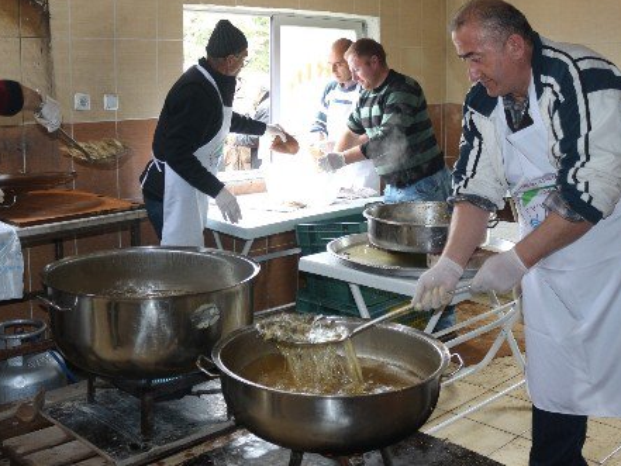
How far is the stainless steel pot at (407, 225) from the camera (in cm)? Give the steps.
Edges: (362, 214), (451, 214)
True span ≈ 33.6 cm
Span in pixels = 451 - 362 = 89 px
Focal length ≈ 750 px
Depth = focal length · true span / span in pixels = 750 · 33.6 / 89 = 283.1 cm
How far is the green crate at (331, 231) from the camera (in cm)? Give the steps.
Edges: (295, 241), (366, 227)
True span ≈ 38.2 cm
Span in pixels = √((366 - 295)² + (241 - 227)²) = 72 px
Depth = focal length · true span / span in pixels = 750 · 38.2 / 72 = 397.9 cm
